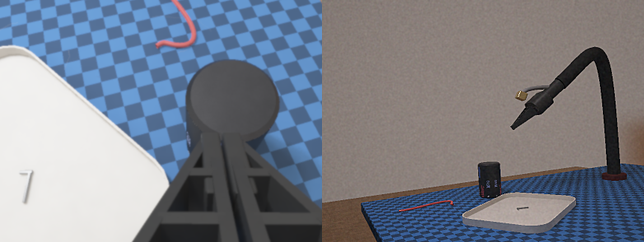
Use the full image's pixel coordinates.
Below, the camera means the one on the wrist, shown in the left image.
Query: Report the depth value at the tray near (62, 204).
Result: around 310 mm
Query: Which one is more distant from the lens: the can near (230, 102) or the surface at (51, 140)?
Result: the surface at (51, 140)
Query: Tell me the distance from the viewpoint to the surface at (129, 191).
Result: around 309 mm
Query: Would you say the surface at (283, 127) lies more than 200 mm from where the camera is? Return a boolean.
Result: true
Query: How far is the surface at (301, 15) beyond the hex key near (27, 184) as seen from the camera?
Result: around 66 mm
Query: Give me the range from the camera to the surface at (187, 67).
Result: around 367 mm
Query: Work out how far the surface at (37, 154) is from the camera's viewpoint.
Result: around 335 mm
